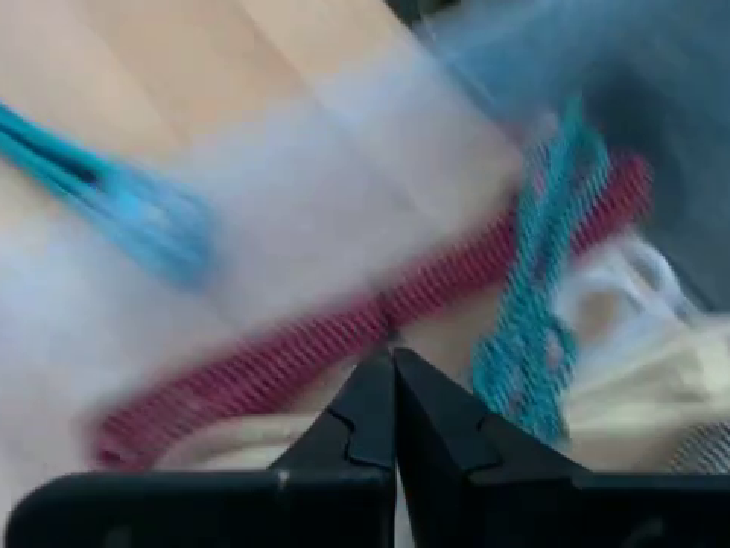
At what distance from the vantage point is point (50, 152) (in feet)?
0.448

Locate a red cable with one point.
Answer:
(311,349)

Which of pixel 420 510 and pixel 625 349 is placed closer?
pixel 420 510

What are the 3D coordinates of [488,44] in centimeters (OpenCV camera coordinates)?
(4.3, -8.0, 17.5)

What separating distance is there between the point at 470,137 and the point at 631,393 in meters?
0.092

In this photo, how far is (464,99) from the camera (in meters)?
0.171

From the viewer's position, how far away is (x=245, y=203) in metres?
0.151

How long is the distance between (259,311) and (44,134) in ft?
0.263

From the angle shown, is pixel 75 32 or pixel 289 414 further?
pixel 75 32

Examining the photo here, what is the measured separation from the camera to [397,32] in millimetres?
176

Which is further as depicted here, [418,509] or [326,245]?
[326,245]

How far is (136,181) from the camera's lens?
0.445 ft

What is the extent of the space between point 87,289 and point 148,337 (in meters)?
0.023

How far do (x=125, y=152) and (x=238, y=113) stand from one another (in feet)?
0.123

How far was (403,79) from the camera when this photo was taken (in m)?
0.171

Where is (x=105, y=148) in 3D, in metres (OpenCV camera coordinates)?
(-0.081, -0.039, 0.150)

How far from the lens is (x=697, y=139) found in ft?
0.569

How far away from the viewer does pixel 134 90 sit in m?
0.157
